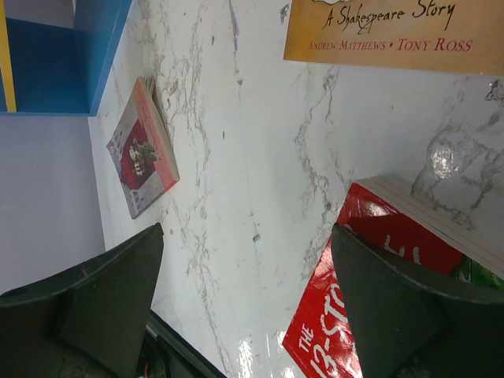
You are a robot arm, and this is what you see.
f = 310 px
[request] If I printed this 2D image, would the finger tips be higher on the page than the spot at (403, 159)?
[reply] No.
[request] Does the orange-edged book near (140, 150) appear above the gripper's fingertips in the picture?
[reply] Yes.
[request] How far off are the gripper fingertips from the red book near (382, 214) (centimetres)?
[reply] 6 centimetres.
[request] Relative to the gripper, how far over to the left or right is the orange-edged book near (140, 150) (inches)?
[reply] Left 5 inches.
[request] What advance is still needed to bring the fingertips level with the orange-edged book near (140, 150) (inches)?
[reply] 9 inches.
